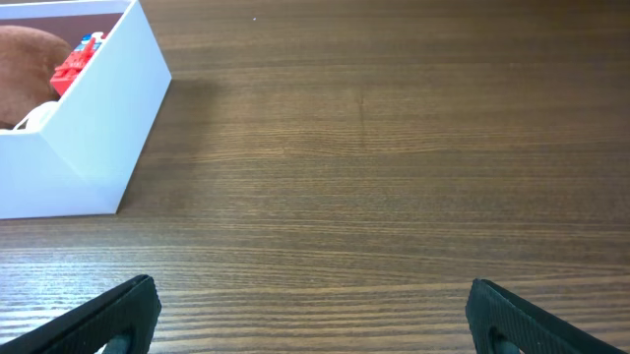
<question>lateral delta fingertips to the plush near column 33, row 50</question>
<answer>left: 0.247 m</answer>
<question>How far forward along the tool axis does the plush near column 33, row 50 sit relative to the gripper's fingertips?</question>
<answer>0.226 m</answer>
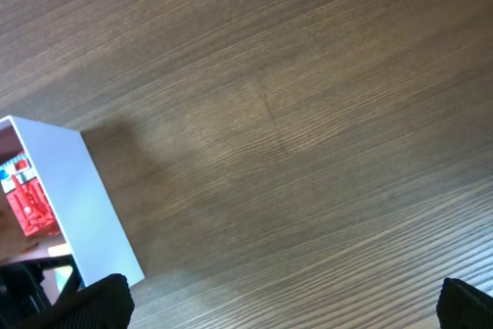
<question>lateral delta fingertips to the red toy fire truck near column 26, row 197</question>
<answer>left: 0.249 m</answer>
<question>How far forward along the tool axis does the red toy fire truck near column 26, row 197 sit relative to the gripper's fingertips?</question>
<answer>0.193 m</answer>
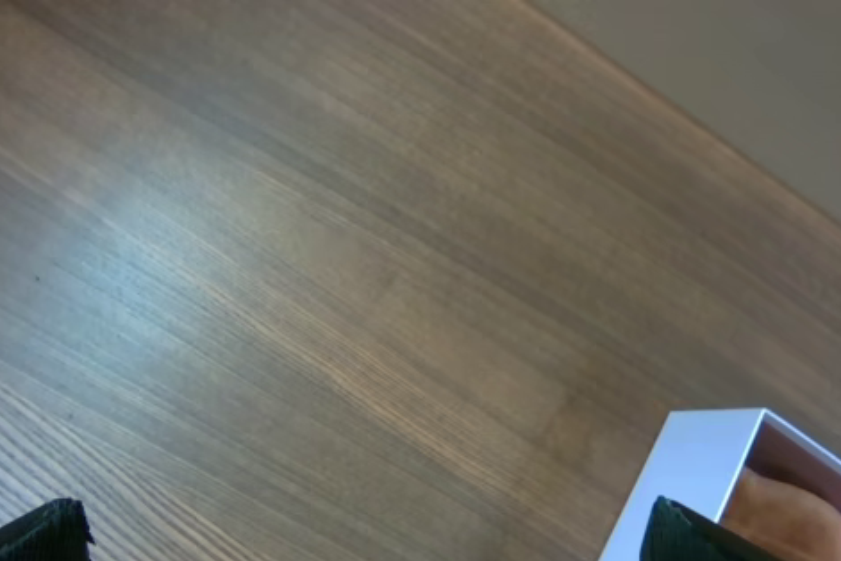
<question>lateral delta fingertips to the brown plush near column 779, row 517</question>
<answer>right: 0.274 m</answer>
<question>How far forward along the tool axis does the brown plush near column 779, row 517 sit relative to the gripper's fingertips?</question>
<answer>0.217 m</answer>
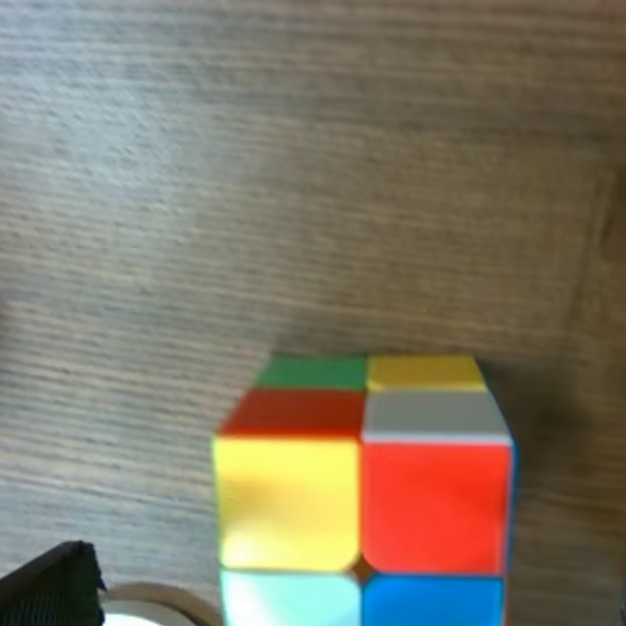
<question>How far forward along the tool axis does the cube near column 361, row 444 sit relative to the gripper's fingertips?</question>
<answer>0.014 m</answer>
